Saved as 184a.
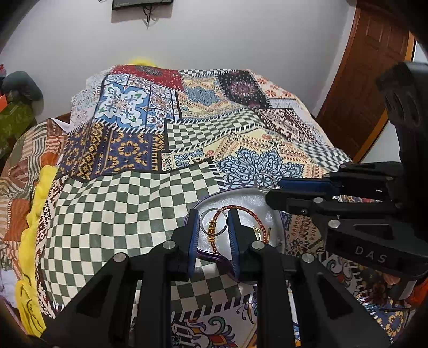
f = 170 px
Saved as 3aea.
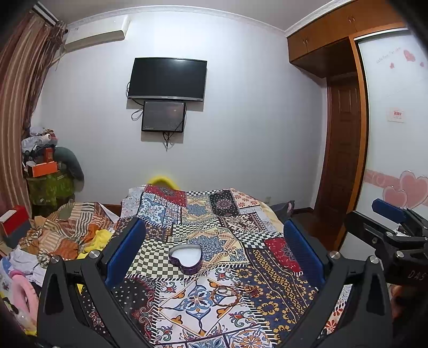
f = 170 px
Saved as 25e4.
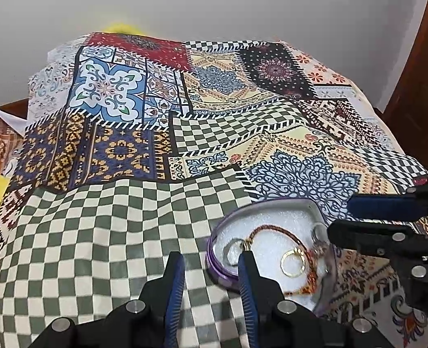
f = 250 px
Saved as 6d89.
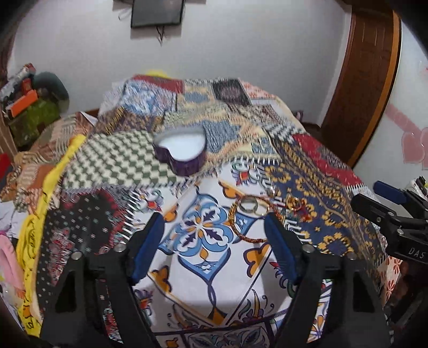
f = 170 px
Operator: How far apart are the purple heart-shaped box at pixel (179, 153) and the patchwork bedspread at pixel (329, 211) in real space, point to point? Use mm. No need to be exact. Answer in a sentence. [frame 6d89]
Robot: Going straight from the purple heart-shaped box at pixel (179, 153) to the patchwork bedspread at pixel (329, 211) covers 242 mm.
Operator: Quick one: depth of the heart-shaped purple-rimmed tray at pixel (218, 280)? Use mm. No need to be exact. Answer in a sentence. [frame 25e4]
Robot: The distance between the lens and the heart-shaped purple-rimmed tray at pixel (218, 280) is 180 mm.
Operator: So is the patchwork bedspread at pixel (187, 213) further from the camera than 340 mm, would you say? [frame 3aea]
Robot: Yes.
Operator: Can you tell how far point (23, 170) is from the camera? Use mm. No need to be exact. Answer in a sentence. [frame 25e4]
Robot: Point (23, 170) lies at roughly 277 mm from the camera.
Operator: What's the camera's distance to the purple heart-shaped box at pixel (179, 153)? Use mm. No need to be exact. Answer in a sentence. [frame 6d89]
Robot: The camera's distance to the purple heart-shaped box at pixel (179, 153) comes out to 267 mm.
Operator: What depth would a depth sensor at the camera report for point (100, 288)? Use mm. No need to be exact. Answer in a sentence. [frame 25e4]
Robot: The camera is separated from point (100, 288) by 157 mm.
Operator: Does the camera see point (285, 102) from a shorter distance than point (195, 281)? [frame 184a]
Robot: No.
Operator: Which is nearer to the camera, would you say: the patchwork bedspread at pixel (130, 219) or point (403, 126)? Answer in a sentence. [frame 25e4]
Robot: Of the patchwork bedspread at pixel (130, 219) and point (403, 126), the camera is closer to the patchwork bedspread at pixel (130, 219).
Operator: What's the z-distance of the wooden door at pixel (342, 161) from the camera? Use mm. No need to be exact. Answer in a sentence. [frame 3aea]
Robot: The wooden door at pixel (342, 161) appears at a camera distance of 1592 mm.
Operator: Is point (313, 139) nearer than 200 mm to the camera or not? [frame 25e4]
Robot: No.
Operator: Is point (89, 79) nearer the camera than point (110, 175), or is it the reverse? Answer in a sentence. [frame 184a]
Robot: Between point (89, 79) and point (110, 175), the lens is nearest to point (110, 175).
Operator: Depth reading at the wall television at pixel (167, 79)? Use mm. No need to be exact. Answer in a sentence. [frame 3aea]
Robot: The wall television at pixel (167, 79) lies at roughly 1310 mm from the camera.
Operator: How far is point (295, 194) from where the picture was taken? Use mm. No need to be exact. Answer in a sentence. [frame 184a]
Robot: In camera coordinates, point (295, 194) has a depth of 113 mm.
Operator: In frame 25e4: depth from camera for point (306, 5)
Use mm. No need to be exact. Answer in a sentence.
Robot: The z-distance from the camera to point (306, 5) is 1142 mm.
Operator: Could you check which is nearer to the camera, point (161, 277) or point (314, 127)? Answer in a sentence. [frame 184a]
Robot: Looking at point (161, 277) and point (314, 127), the camera sits closer to point (161, 277).
